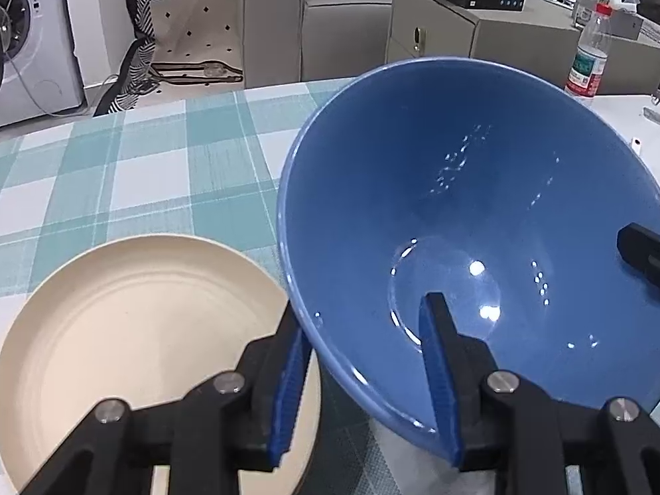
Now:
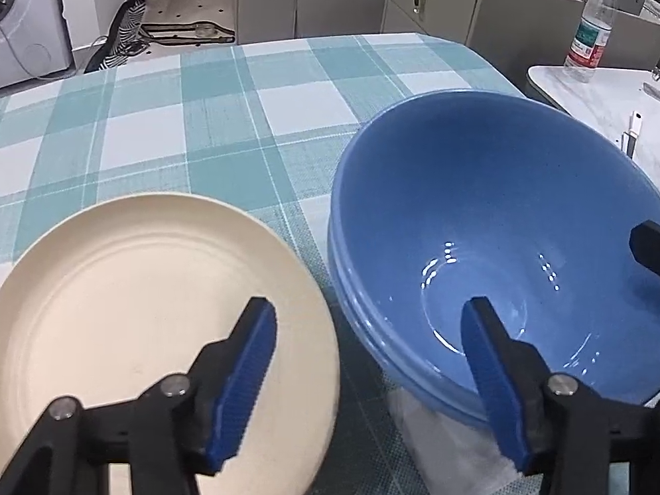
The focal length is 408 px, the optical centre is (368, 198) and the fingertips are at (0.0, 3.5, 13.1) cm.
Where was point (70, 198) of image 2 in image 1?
[82, 235]
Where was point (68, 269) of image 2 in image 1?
[81, 300]
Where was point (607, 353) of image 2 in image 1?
[587, 371]
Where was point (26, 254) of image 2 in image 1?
[41, 286]
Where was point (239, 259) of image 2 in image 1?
[238, 298]
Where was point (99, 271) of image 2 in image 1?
[110, 304]
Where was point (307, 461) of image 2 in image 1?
[290, 475]
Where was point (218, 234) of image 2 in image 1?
[219, 274]
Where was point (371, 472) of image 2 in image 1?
[354, 491]
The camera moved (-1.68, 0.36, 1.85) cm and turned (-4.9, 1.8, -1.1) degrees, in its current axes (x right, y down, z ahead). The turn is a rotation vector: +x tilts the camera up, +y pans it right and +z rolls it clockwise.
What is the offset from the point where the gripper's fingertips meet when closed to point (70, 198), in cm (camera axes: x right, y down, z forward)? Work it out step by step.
In image 1: (82, 235)
Lens distortion: too large to triangulate
Depth by eye ≈ 25.6 cm
Right of the camera ≈ -23.2 cm
Down from the camera ≈ -0.1 cm
Offset = (right, down, depth) - fingertips = (-23.2, -0.1, 25.6) - (0.0, 3.5, 13.1) = (-23.2, -3.6, 12.5) cm
If I closed now, would that point be between the fingertips? no
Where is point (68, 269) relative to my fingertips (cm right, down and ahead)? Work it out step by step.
In image 1: (81, 300)
Lens distortion: too large to triangulate
Depth by eye ≈ 19.5 cm
Right of the camera ≈ -18.1 cm
Down from the camera ≈ 4.2 cm
Offset = (right, down, depth) - fingertips = (-18.1, 4.2, 19.5) - (0.0, 3.5, 13.1) = (-18.1, 0.7, 6.4) cm
If I closed now, would that point be between the fingertips? no
